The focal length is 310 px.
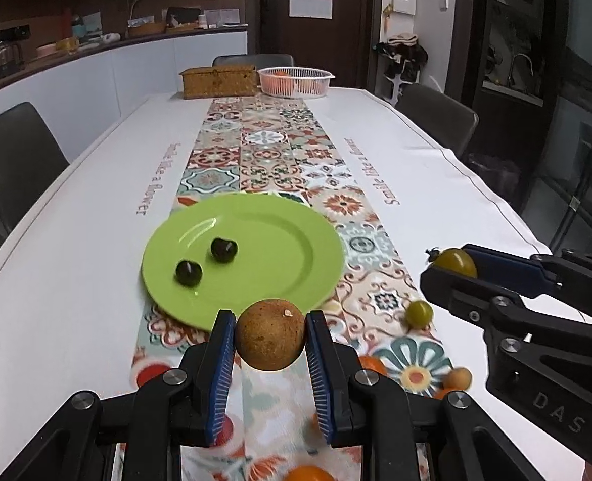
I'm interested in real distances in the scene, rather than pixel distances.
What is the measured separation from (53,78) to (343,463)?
5.248 feet

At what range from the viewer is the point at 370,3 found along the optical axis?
70.49 inches

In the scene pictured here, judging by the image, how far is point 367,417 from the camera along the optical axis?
0.214 feet

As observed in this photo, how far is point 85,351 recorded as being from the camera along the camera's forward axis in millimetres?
233

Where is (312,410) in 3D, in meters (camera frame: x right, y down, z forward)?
(0.015, 0.133, 0.218)

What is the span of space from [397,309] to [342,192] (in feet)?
0.754

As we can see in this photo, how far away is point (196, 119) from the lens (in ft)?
2.467

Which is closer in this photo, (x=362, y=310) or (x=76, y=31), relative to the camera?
(x=362, y=310)

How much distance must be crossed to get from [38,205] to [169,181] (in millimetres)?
260

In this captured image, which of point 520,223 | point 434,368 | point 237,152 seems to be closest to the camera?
point 434,368

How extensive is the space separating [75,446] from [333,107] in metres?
0.957

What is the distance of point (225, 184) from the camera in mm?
477

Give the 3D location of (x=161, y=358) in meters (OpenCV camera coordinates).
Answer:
(-0.117, 0.105, 0.242)

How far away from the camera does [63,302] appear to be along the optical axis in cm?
27.3

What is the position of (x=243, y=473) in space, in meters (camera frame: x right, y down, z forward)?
(-0.033, 0.166, 0.174)

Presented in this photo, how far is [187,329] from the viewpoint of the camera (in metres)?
0.268

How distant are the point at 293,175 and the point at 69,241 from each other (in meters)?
0.368

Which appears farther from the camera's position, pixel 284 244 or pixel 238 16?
pixel 238 16

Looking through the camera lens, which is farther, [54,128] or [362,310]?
[54,128]

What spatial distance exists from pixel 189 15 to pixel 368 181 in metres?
1.940

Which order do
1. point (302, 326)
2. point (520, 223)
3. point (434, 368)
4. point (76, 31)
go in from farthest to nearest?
point (76, 31)
point (520, 223)
point (434, 368)
point (302, 326)

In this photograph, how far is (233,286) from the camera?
30.9 cm

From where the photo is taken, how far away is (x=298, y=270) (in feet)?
1.087
